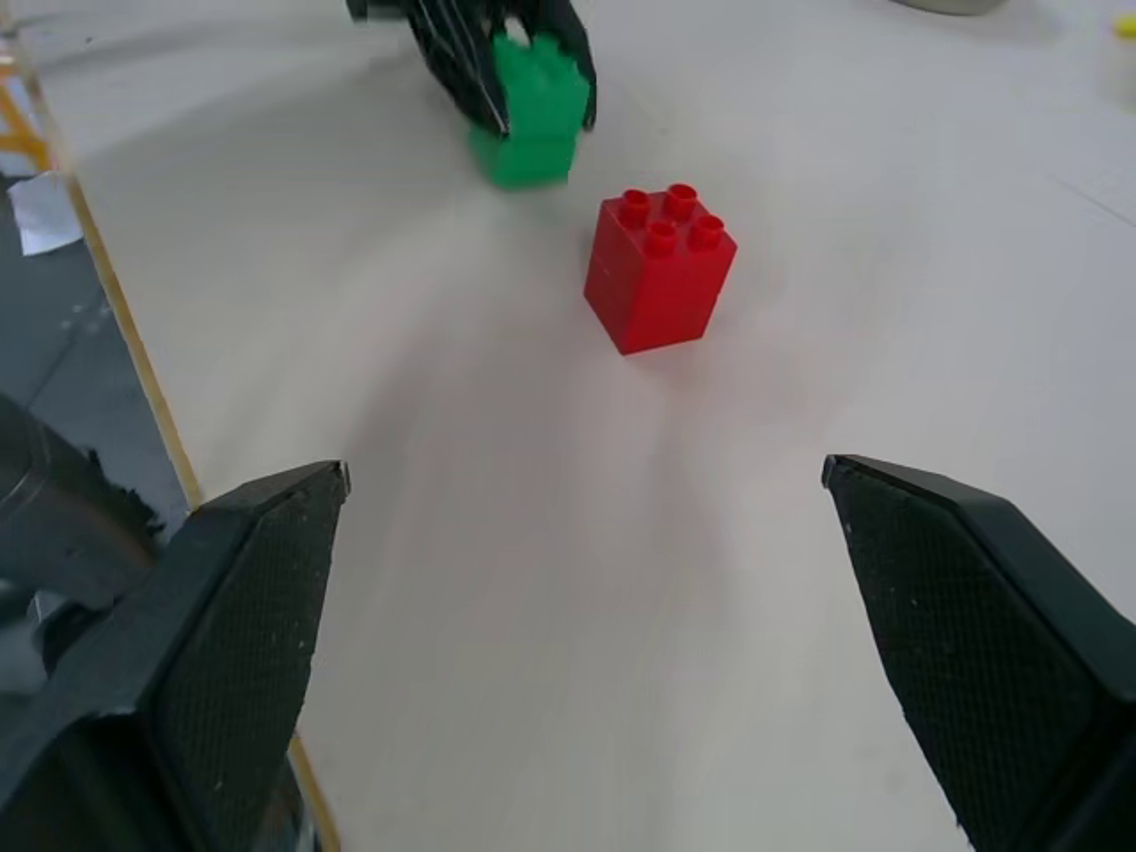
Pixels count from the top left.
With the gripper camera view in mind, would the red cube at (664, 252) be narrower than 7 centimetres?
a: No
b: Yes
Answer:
b
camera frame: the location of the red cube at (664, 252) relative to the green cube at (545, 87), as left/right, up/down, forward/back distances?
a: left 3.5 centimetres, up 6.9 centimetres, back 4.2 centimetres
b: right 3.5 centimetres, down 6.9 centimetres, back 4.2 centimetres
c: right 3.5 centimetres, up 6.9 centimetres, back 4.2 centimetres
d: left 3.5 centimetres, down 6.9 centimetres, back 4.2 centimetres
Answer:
b
